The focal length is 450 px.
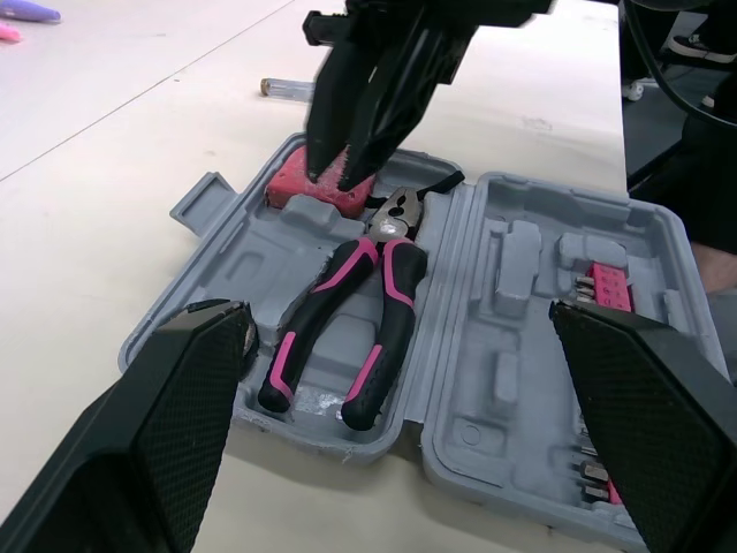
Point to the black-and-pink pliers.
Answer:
(389, 260)

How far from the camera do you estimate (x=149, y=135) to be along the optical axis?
350 millimetres

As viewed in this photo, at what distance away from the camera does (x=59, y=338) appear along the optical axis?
0.723ft

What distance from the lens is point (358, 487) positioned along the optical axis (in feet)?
0.571

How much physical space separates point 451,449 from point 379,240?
115 millimetres

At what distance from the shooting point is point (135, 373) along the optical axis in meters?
0.065

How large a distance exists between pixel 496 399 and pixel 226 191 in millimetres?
178

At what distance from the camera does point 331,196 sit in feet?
0.860

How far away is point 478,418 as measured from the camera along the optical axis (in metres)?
0.184

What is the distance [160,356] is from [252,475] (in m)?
0.129

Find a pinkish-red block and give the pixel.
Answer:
(289, 183)

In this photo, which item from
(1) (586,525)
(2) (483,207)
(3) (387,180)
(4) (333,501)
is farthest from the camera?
(3) (387,180)

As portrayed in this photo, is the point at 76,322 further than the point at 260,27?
No

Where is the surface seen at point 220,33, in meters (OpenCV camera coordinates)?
(-0.163, -0.270, 0.499)

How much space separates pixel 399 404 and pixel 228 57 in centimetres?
41.8

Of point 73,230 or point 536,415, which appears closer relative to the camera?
point 536,415

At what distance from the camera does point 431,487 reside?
0.175 m

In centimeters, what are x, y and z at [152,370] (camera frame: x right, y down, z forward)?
(-3.1, 1.3, 6.5)

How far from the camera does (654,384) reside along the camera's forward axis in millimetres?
65
